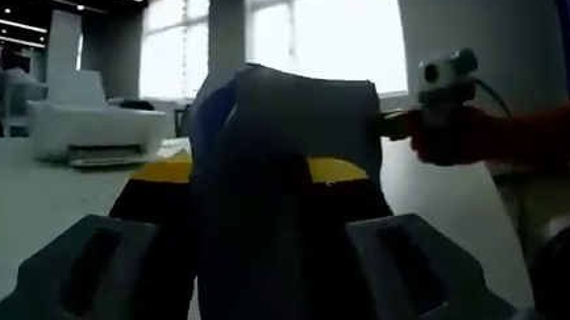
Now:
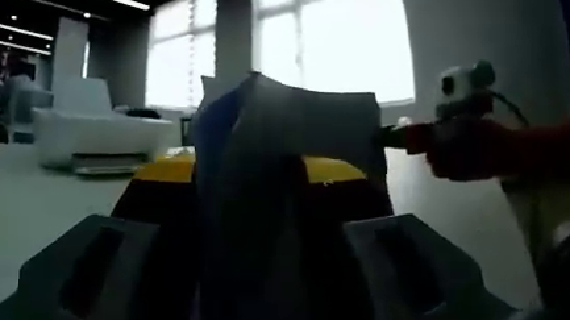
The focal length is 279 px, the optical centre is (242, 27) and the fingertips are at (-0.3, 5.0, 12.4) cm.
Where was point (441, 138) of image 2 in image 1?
[430, 126]
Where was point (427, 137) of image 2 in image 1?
[419, 125]
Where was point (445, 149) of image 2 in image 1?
[433, 139]
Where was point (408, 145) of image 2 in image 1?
[396, 134]
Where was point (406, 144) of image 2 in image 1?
[400, 133]
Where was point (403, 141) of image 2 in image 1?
[400, 131]
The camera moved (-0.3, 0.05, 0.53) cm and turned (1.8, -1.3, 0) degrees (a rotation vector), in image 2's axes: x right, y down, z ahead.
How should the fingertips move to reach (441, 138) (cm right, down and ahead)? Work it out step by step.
In image 1: (430, 126)
Lens distortion: too large to triangulate
Estimated depth ≈ 23.3 cm
Right of the camera ≈ 22.2 cm
Down from the camera ≈ 12.4 cm
Offset = (right, down, depth) − fingertips = (22.2, 12.4, 23.3) − (-0.3, 5.0, 12.4) = (22.5, 7.4, 10.9) cm
Between the fingers? no
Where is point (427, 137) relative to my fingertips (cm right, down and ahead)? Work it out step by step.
In image 1: (419, 125)
Lens distortion: too large to triangulate
Estimated depth ≈ 24.2 cm
Right of the camera ≈ 20.5 cm
Down from the camera ≈ 12.2 cm
Offset = (right, down, depth) − fingertips = (20.5, 12.2, 24.2) − (-0.3, 5.0, 12.4) = (20.8, 7.2, 11.8) cm
Between the fingers? no
